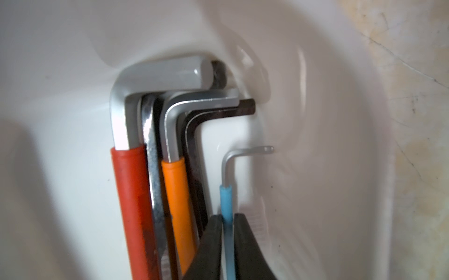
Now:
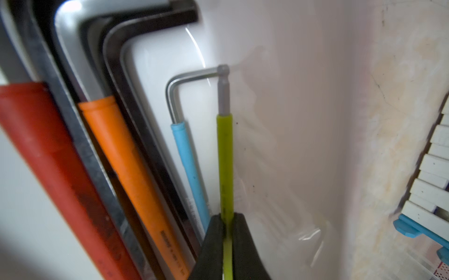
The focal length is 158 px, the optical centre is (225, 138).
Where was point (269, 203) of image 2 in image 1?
[292, 265]
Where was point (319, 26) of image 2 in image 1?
[349, 111]
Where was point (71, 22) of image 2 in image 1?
[174, 113]
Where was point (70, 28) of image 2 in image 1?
[170, 116]
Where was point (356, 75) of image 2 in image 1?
[387, 153]
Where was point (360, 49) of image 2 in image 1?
[390, 131]
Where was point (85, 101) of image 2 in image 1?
[167, 162]
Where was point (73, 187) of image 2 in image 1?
[142, 223]
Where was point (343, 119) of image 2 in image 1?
[373, 192]
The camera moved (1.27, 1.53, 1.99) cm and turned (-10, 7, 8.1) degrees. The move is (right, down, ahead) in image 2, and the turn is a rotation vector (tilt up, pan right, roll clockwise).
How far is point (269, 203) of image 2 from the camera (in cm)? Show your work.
Match in image 1: (292, 265)
Lens distortion: small, but non-square pixels can throw off triangulation
Depth by eye ≈ 13.2 cm
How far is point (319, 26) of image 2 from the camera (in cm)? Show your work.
Match in image 1: (349, 111)
Lens distortion: small, but non-square pixels can throw off triangulation
Depth by eye ≈ 9.6 cm
